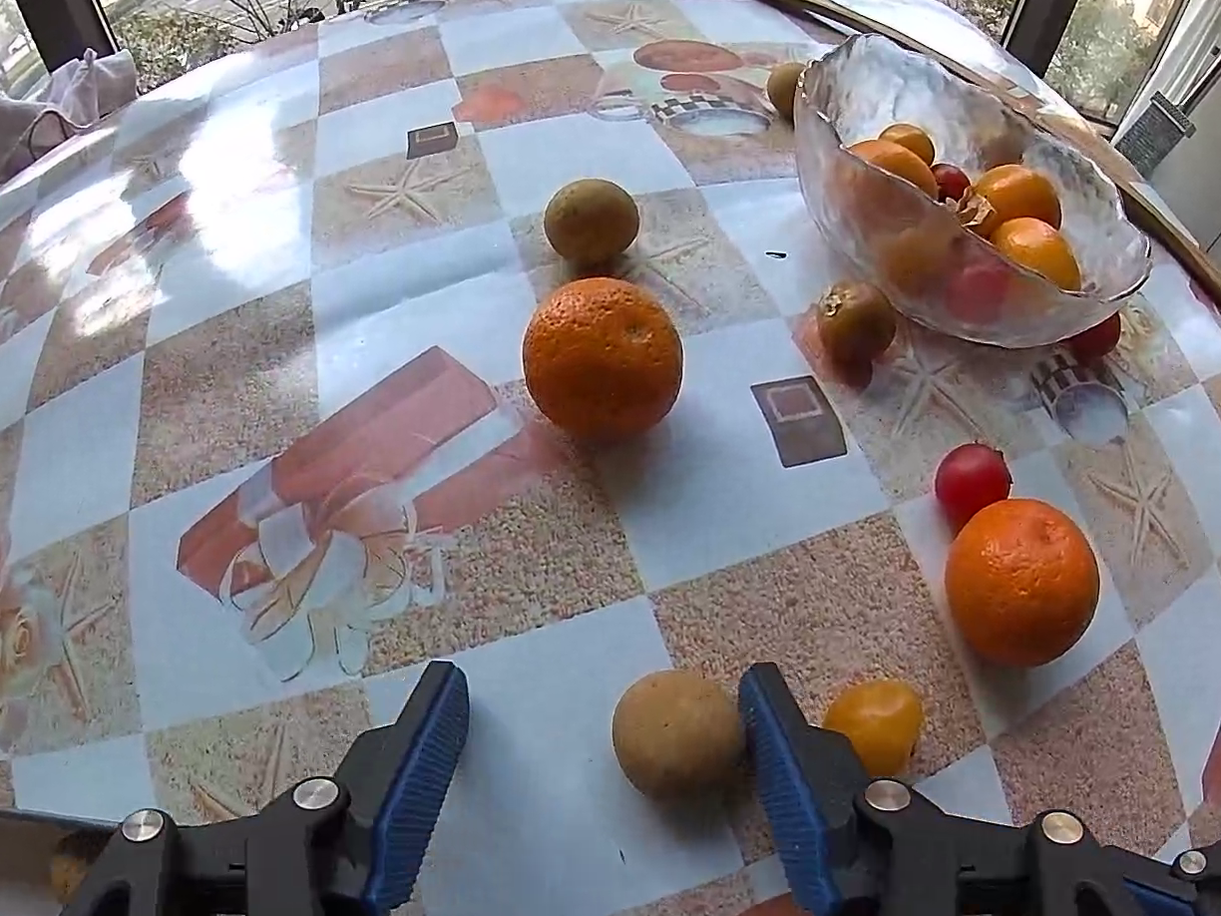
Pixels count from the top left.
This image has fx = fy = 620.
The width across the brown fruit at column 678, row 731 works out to 2 cm.
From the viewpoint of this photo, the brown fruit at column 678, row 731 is 10 cm away.
